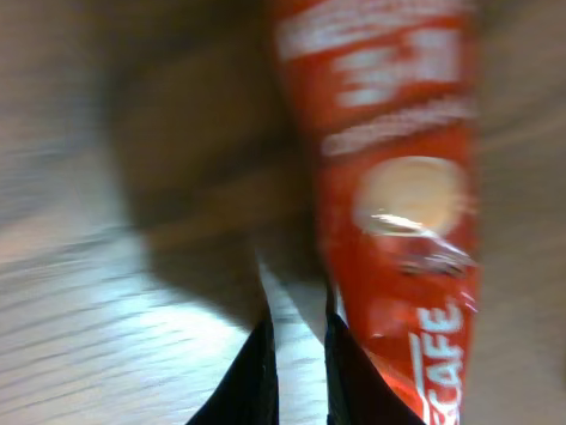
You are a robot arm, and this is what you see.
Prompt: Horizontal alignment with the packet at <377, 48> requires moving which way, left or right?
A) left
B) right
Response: B

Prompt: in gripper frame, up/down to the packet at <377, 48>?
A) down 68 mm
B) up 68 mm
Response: B

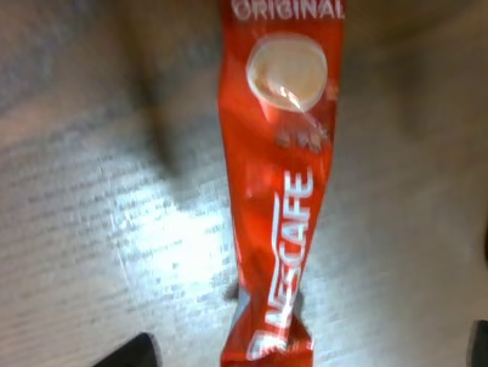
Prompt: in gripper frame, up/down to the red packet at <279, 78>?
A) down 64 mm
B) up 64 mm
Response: B

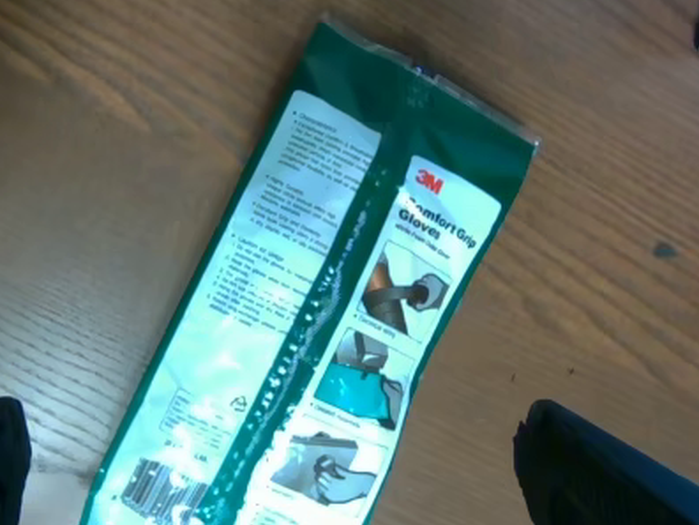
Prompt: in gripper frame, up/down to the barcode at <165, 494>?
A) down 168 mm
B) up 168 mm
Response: A

